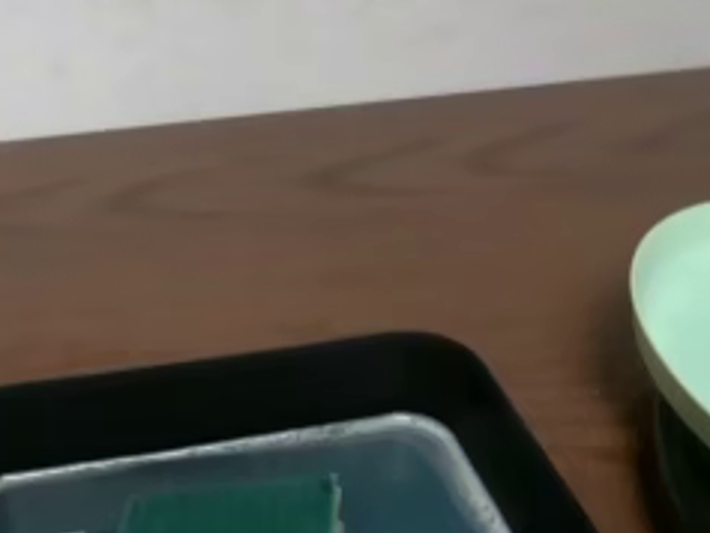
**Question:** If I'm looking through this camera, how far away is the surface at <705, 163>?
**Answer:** 23 in

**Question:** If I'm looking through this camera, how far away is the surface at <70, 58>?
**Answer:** 22 in

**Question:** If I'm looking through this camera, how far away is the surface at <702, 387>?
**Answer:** 14 in

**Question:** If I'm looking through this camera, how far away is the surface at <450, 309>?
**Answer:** 17 in

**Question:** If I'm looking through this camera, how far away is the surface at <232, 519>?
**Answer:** 11 in

